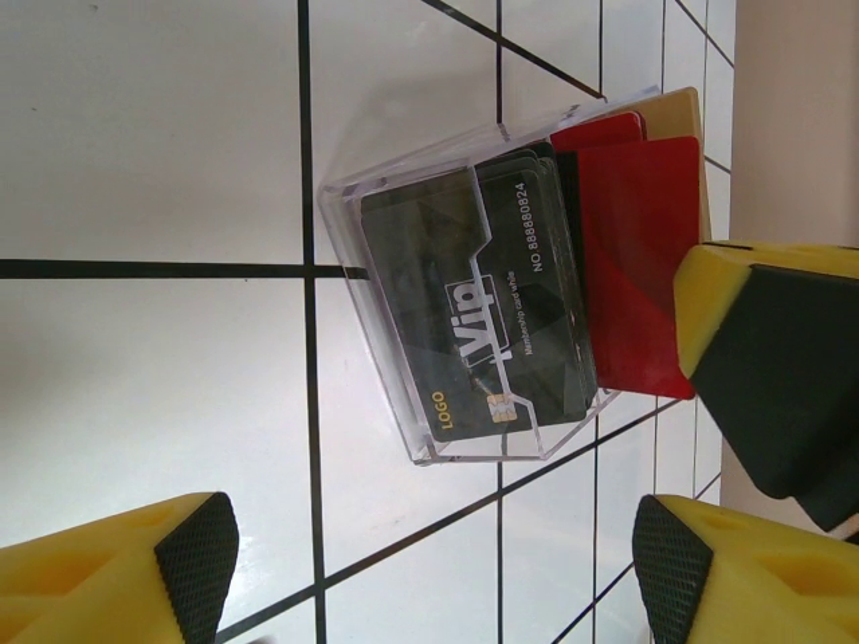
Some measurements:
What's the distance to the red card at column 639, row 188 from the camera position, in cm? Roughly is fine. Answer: Around 17 centimetres
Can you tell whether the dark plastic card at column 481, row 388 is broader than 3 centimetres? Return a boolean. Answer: True
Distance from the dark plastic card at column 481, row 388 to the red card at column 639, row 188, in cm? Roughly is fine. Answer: Around 8 centimetres
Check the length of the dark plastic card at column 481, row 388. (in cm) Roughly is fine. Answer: Around 9 centimetres
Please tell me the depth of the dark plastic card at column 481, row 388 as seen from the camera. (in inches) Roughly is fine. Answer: Around 7 inches
